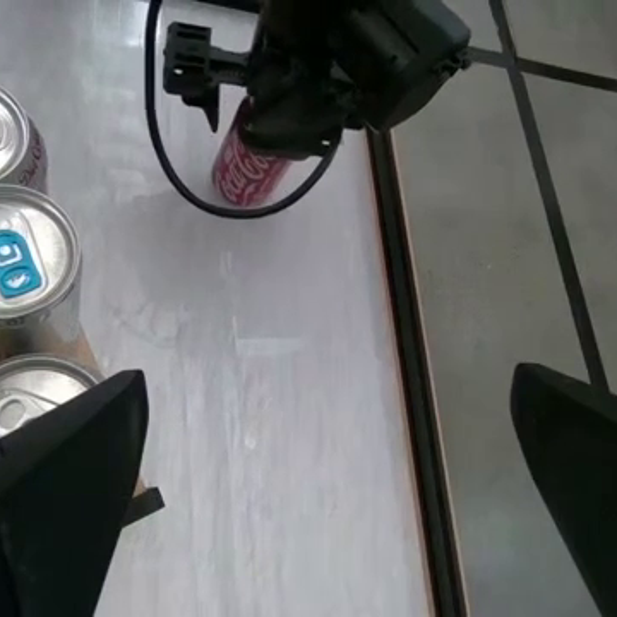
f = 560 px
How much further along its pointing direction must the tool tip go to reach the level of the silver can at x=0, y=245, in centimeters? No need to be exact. Roughly 10 centimeters ahead of the tips.
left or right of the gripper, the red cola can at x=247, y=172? Left, as far as I can tell.
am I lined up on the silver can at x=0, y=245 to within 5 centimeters Nope.
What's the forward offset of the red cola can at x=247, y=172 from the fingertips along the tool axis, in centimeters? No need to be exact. About 37 centimeters along the axis.
